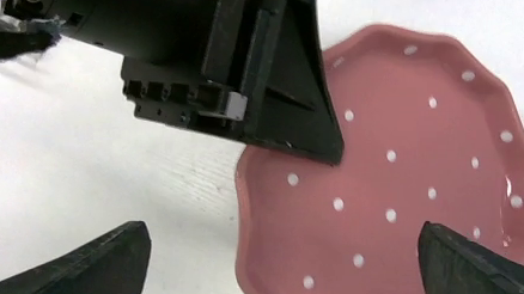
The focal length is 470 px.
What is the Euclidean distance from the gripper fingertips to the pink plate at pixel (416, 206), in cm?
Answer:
About 13.0 cm
